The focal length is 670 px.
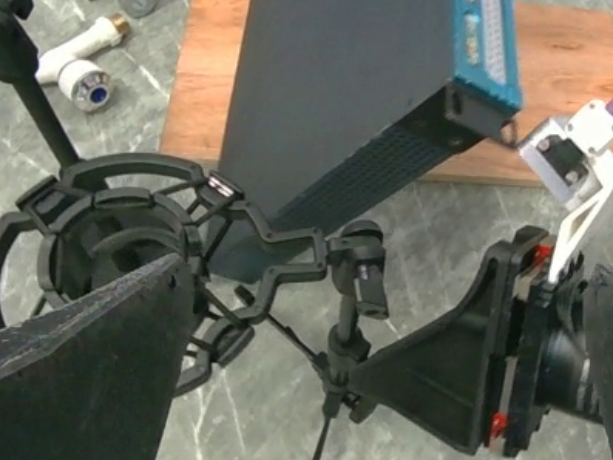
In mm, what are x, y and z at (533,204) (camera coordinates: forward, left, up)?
(578, -205, 23)

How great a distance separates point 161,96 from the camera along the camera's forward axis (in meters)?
0.63

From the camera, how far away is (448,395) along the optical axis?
1.047ft

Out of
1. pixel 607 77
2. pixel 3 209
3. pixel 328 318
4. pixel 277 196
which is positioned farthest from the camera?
pixel 607 77

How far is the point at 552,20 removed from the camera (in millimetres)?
660

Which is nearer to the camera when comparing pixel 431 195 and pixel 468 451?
pixel 468 451

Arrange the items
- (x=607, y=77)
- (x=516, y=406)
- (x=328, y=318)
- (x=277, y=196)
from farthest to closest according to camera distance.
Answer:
(x=607, y=77)
(x=328, y=318)
(x=277, y=196)
(x=516, y=406)

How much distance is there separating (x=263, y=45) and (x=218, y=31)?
0.348 ft

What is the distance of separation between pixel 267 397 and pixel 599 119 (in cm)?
33.1

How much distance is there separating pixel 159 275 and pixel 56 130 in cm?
27.4

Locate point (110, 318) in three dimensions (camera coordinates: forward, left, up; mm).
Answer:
(116, 31, -14)

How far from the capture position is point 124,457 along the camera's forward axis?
0.405 feet

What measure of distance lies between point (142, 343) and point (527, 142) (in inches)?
8.28

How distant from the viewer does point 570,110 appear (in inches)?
23.93

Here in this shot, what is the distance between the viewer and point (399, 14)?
353 millimetres

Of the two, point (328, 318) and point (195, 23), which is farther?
point (195, 23)

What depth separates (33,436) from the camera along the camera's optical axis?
9.6 cm

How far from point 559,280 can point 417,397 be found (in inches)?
3.79

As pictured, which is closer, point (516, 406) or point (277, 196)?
point (516, 406)

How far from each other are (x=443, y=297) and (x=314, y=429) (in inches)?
5.73

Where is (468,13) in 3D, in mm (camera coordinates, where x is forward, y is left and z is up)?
(310, -78, 105)

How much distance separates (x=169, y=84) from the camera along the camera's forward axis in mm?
634

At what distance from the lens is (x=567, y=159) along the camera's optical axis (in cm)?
27.5
